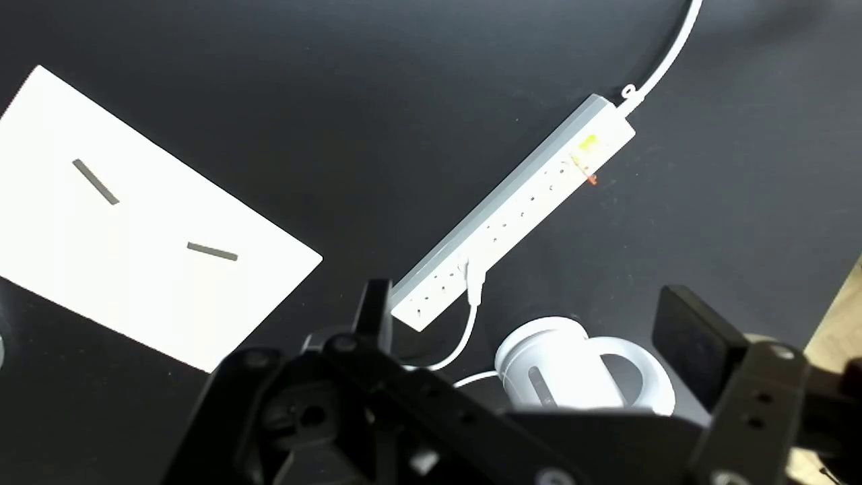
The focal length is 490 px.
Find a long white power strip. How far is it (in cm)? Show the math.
Pixel: (594, 132)
Edge pixels: (402, 321), (620, 112)
Span in pixels = √((620 - 402)² + (321 - 112)²) = 302 px
Real span ≈ 33.6 cm
Distance from the camera = focal length × real span / span in pixels = 490 × 33.6 / 302 = 54.5 cm
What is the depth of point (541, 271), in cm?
63.5
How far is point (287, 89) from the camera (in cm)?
46.4
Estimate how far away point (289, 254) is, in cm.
55.3
